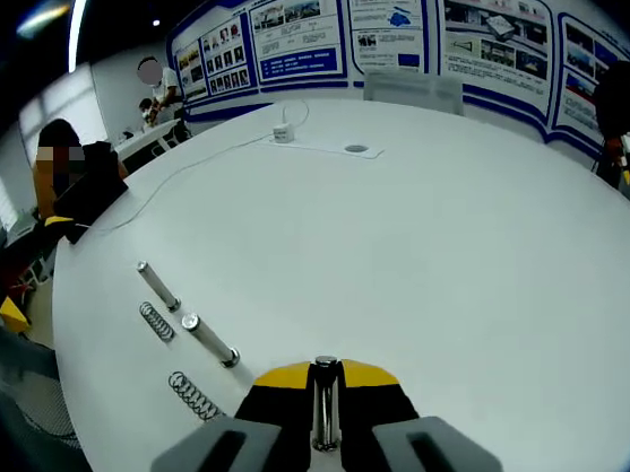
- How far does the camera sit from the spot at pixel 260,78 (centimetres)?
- 237.6 cm
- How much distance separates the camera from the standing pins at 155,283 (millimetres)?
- 169 mm
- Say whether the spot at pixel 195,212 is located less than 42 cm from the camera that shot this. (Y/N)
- Y
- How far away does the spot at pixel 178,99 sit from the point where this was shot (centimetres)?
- 204.3 cm
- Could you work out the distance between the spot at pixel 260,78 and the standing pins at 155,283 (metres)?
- 2.997 m
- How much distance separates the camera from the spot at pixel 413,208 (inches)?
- 10.4 in
